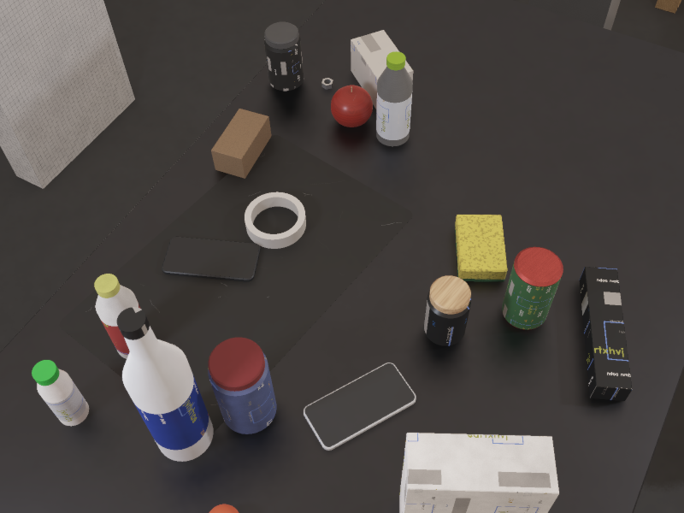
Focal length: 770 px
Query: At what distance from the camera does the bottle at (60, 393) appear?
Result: 0.989 meters.
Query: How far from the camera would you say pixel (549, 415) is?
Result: 1.052 meters.
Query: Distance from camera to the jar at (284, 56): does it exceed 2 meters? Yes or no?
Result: No.
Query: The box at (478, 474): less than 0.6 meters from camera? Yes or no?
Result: No.
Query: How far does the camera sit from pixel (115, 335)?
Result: 1.060 meters.
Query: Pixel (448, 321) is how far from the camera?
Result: 1.055 meters.
